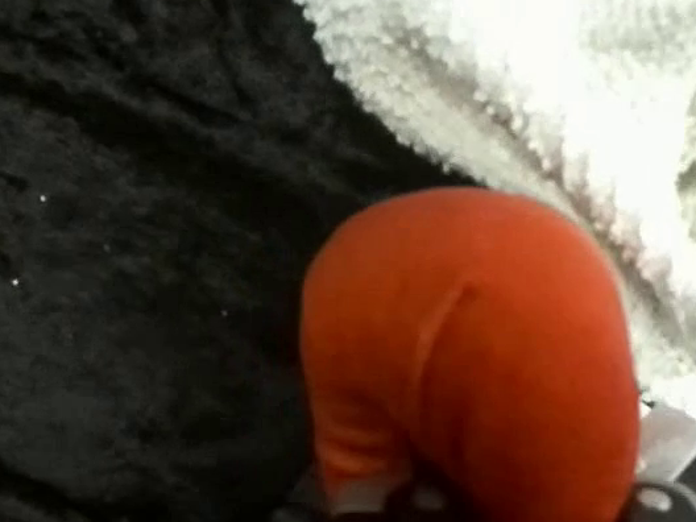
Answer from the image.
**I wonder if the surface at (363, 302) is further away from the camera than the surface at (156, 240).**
no

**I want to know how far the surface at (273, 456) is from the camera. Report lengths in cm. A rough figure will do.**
24 cm

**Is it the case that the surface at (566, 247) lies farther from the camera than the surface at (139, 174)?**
no

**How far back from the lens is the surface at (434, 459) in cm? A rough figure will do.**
13 cm

